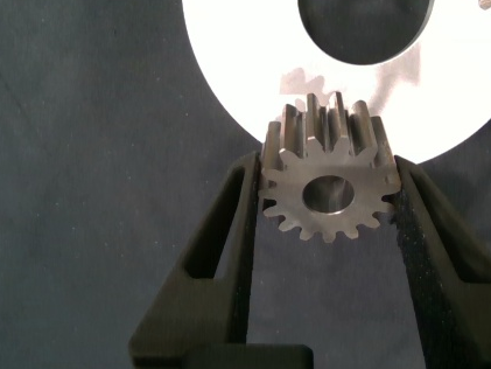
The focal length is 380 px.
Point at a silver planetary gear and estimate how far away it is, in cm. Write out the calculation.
Position in the image: (332, 202)
Endpoints: (306, 103), (341, 232)
Span in the image = sqrt((341 - 306)^2 + (232 - 103)^2) = 134 px
Real span: about 4.2 cm
Distance from the camera = focal length * real span / span in the image = 380 * 4.2 / 134 = 11.9 cm
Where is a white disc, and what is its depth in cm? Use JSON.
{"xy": [441, 86], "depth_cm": 15.0}
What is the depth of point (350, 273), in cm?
18.5
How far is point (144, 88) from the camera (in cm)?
16.0
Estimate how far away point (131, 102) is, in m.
0.162
